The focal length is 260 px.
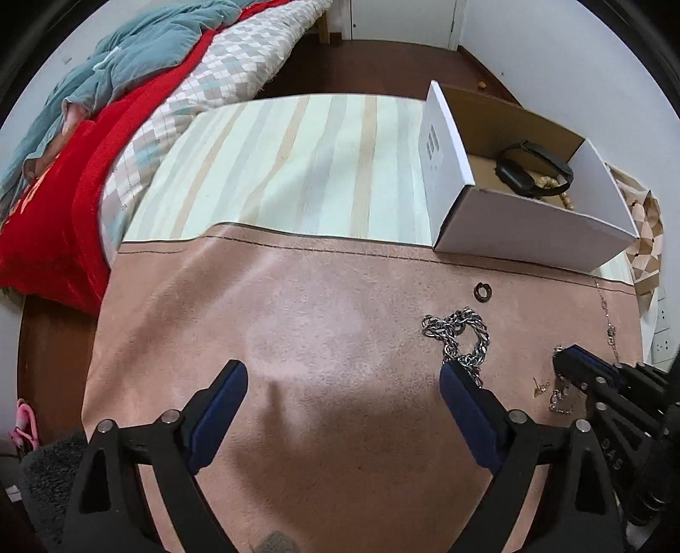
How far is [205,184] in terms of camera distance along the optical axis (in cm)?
20.6

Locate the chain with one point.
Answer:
(460, 335)

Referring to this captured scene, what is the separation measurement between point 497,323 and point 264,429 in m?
0.167

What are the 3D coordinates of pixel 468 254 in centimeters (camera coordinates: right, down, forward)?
(9.1, -2.5, 17.1)

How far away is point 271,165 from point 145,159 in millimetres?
163

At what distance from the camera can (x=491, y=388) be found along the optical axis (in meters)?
0.141

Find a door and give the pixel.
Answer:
(404, 18)

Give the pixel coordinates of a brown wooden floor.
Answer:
(382, 64)

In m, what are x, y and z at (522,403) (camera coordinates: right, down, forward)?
(0.124, 0.078, 0.135)

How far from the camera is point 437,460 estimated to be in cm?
12.7

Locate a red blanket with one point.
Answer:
(51, 204)

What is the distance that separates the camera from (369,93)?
37.78 inches

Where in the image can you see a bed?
(178, 85)

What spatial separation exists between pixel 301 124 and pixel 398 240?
167 millimetres

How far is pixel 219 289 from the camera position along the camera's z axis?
16.5cm

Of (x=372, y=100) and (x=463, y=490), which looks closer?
(x=463, y=490)

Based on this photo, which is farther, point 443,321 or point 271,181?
point 271,181

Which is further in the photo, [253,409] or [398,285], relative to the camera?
[398,285]

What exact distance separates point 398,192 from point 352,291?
0.298 ft

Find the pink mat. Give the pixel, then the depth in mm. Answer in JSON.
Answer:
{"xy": [297, 340], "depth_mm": 156}

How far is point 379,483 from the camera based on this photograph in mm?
124

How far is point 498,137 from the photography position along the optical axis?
17.9cm

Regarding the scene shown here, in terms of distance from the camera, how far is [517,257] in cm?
16.6
